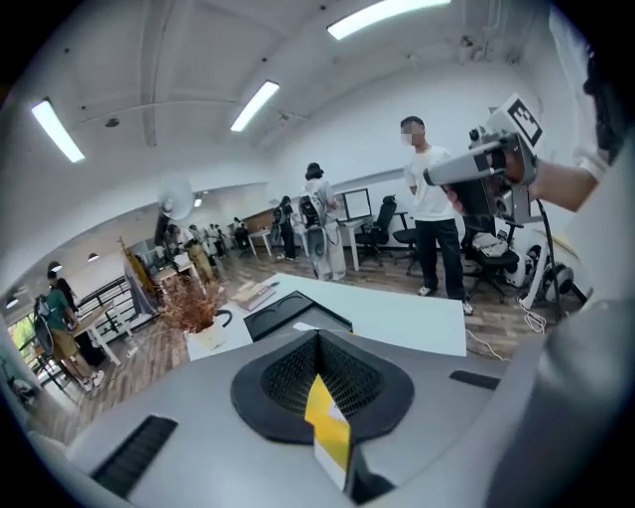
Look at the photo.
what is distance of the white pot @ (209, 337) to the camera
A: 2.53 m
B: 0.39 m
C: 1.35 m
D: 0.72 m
B
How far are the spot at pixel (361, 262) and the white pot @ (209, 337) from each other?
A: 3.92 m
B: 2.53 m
B
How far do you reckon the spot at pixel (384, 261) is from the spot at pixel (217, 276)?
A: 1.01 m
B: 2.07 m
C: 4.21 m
C
